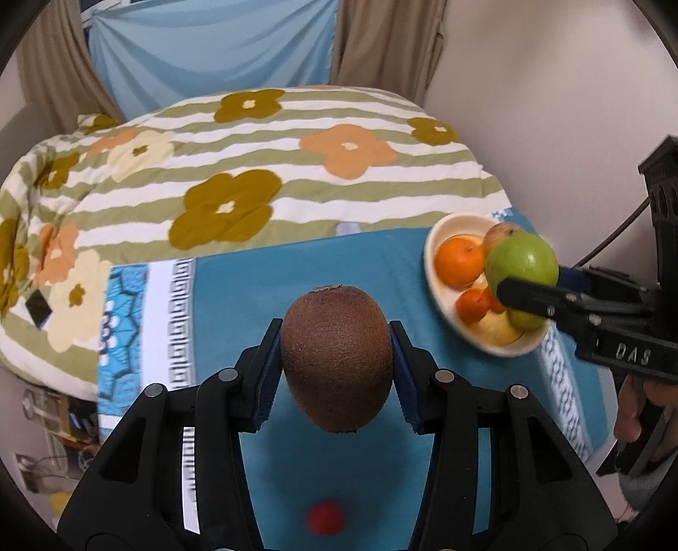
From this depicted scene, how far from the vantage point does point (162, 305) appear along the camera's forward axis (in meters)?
0.23

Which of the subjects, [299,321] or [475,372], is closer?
[299,321]

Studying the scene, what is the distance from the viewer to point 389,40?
37.98 inches

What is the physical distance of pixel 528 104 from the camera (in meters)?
0.63

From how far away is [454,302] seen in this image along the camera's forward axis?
27.4 cm

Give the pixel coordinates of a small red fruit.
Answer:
[325,515]

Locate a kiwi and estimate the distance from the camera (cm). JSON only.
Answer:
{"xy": [337, 357], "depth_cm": 9.0}

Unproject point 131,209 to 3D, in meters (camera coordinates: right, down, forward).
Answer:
(-0.557, -0.136, 0.533)

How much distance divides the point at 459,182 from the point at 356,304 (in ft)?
2.41

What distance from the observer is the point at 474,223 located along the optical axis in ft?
1.07

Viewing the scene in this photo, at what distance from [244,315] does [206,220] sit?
15.28 inches

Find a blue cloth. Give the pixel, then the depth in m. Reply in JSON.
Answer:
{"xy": [339, 276], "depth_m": 0.284}

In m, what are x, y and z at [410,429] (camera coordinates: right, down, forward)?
(0.068, 0.159, 0.199)

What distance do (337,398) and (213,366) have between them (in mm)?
178

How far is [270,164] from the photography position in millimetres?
648

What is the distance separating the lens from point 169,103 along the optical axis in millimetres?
989

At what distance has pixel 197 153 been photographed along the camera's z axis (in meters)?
0.67

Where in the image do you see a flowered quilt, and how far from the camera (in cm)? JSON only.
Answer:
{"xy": [254, 169], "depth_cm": 62.7}

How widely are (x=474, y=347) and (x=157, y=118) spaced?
1.19 m

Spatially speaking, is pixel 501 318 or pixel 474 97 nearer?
pixel 501 318

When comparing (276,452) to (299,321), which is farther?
(276,452)
